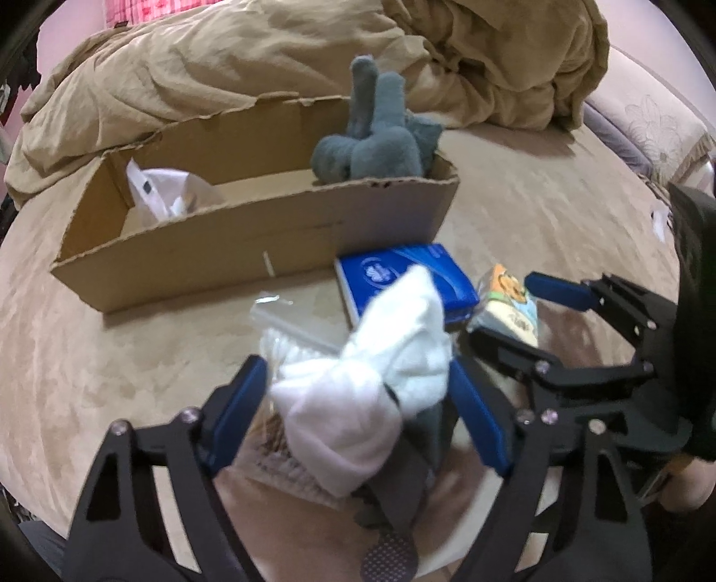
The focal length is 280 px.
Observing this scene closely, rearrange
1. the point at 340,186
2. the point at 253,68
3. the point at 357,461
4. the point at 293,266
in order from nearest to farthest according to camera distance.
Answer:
1. the point at 357,461
2. the point at 340,186
3. the point at 293,266
4. the point at 253,68

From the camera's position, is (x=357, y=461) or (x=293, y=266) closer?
(x=357, y=461)

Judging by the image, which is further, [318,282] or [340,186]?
[318,282]

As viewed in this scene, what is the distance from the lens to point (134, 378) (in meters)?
0.12

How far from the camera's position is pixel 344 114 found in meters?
0.19

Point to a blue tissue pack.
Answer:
[399, 269]

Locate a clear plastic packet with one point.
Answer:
(291, 323)

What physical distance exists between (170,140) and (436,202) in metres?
0.21

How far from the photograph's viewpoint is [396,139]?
13.8 cm

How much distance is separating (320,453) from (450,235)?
0.606ft

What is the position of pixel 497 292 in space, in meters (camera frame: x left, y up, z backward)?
(-0.085, -0.001, -0.150)

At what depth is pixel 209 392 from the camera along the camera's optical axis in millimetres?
129

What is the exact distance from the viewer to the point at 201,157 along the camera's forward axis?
0.18 metres

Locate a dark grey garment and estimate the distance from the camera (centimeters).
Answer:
(403,484), 8.8 centimeters

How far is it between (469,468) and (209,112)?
419 mm

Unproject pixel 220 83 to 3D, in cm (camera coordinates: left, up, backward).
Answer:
(16.2, 24.7, -23.0)

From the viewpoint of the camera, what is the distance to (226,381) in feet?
0.44

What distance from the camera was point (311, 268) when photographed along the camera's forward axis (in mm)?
169

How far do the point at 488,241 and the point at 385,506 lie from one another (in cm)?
20.5

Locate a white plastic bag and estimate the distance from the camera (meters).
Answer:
(166, 193), 0.118 meters

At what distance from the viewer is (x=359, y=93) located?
15.0 centimetres
